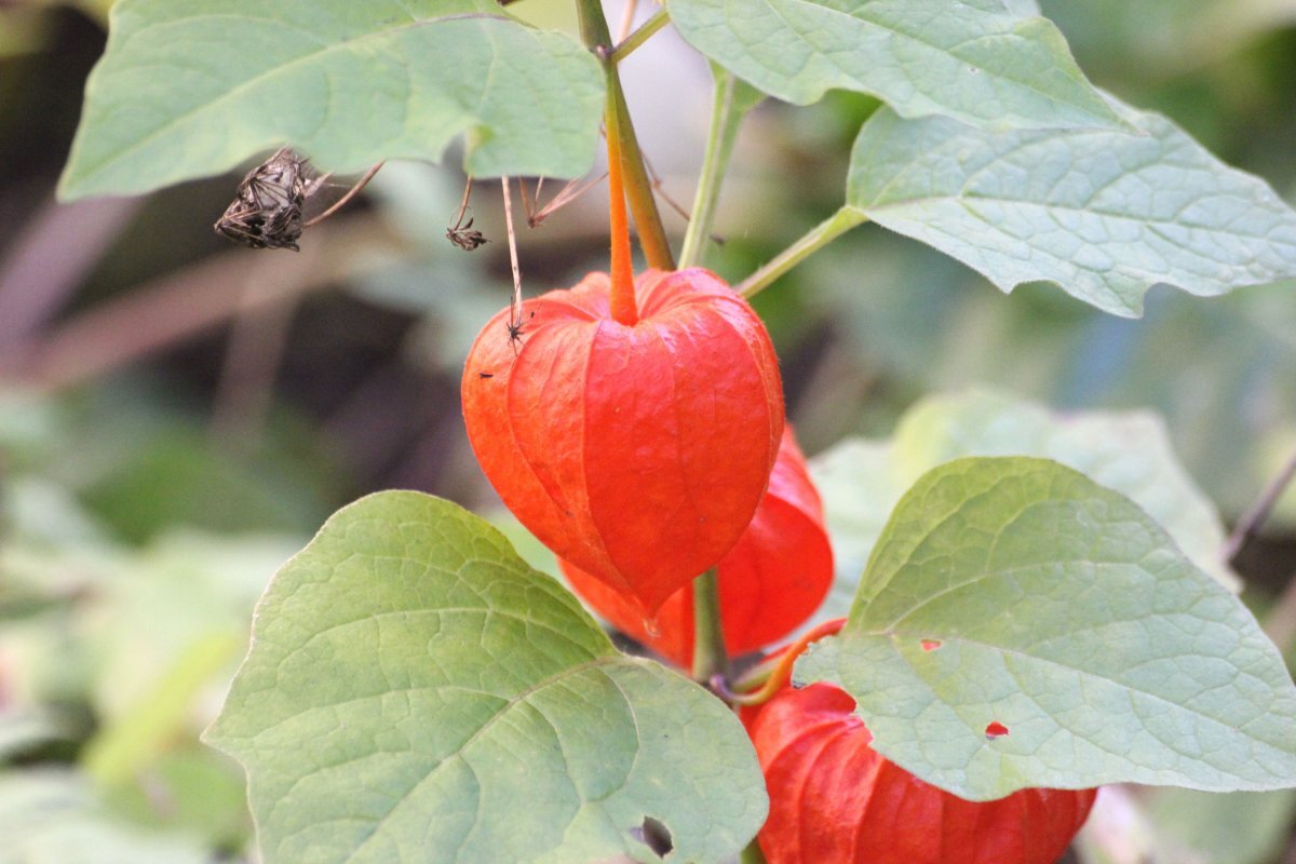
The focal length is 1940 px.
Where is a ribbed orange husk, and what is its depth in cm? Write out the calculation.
Pixel: (630, 426)
Edge pixels: (521, 309), (733, 541)
Size in the image = √((733 − 521)² + (541 − 309)²) = 314 px
Actual size ≈ 4.2 cm
Distance = focal length × actual size ÷ size in the image = 1940 × 4.2 ÷ 314 = 25.9 cm
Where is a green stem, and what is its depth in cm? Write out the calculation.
Pixel: (713, 166)
Edge pixels: (689, 265), (731, 76)
Size in the image = √((731 − 689)² + (265 − 76)²) = 194 px
Actual size ≈ 3.1 cm
Distance = focal length × actual size ÷ size in the image = 1940 × 3.1 ÷ 194 = 31.0 cm
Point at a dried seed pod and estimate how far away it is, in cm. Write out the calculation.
Pixel: (270, 203)
Edge pixels: (242, 244), (300, 157)
Size in the image = √((300 − 242)² + (244 − 157)²) = 105 px
Actual size ≈ 1.5 cm
Distance = focal length × actual size ÷ size in the image = 1940 × 1.5 ÷ 105 = 27.7 cm
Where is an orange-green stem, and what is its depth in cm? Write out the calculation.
Pixel: (618, 226)
Edge pixels: (608, 91), (626, 324)
Size in the image = √((626 − 608)² + (324 − 91)²) = 234 px
Actual size ≈ 3.2 cm
Distance = focal length × actual size ÷ size in the image = 1940 × 3.2 ÷ 234 = 26.5 cm
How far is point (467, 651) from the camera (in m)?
0.272
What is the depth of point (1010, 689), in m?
0.277
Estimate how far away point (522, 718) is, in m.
0.267
